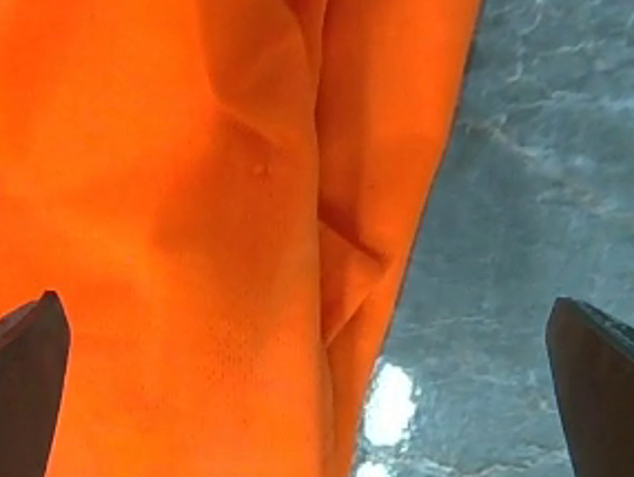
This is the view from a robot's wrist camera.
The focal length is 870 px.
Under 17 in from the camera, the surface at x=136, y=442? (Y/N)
Y
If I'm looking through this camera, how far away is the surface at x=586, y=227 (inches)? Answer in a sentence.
I'd say 8.2 in.
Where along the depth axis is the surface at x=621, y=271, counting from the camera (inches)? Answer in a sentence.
The depth is 8.4 in.
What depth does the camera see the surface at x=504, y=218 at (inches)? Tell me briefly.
Close to 8.2 in.
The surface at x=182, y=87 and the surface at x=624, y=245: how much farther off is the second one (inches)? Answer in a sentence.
The gap is 1.5 in.
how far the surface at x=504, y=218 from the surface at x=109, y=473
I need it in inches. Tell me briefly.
Roughly 4.3 in.
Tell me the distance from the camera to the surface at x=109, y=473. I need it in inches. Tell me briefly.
Around 7.8 in.
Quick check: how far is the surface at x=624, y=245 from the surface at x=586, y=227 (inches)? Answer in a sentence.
That's roughly 0.4 in.
